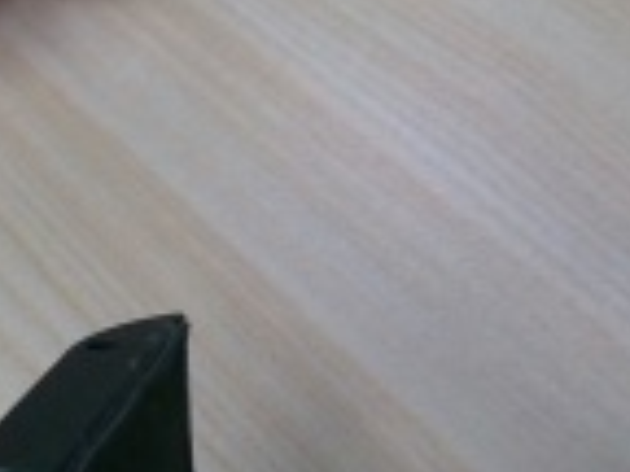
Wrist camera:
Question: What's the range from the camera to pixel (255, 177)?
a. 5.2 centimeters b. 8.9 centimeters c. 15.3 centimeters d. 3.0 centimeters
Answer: c

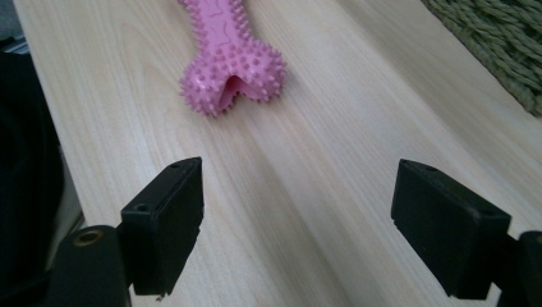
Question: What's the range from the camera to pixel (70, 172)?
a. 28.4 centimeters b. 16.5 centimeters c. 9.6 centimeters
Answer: b

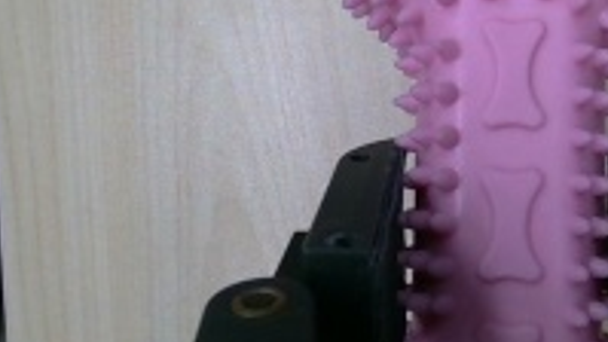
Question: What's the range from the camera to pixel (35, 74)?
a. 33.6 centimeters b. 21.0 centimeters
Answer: b

